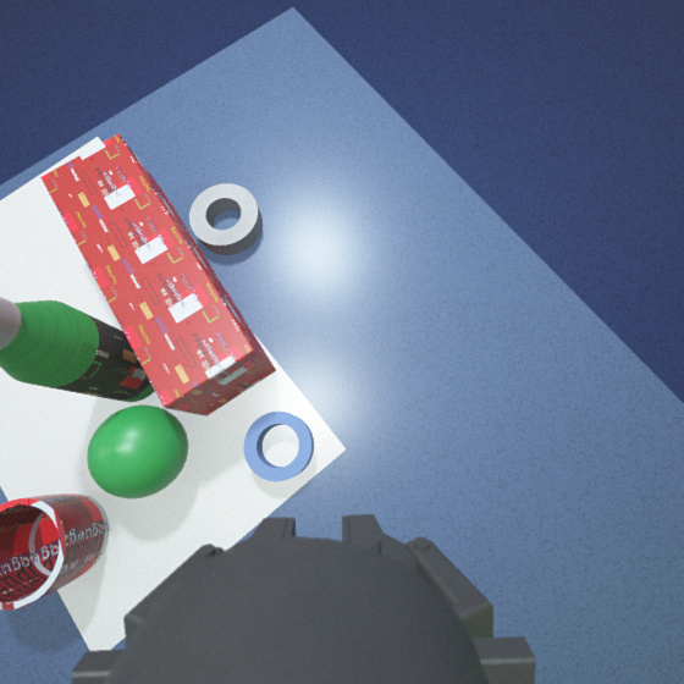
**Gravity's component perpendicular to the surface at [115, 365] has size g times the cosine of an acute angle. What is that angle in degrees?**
About 90°.

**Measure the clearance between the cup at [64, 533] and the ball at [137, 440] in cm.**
About 2.5 centimeters.

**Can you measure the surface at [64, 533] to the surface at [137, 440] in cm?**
About 7.6 centimeters.

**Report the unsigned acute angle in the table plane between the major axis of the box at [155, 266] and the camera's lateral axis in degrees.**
About 56°.

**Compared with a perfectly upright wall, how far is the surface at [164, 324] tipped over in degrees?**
About 90°.

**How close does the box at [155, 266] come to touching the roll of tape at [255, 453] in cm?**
About 2.8 centimeters.

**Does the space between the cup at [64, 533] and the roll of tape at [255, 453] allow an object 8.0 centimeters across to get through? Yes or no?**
Yes.

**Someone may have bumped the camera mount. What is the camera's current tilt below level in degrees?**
About 75°.

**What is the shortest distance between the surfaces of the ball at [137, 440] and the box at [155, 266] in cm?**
About 1.1 centimeters.

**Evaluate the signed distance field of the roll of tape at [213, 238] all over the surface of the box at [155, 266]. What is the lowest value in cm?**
About 0.4 centimeters.

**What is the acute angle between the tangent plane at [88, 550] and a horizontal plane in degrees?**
About 87°.

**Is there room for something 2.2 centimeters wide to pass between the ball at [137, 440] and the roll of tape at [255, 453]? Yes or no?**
Yes.

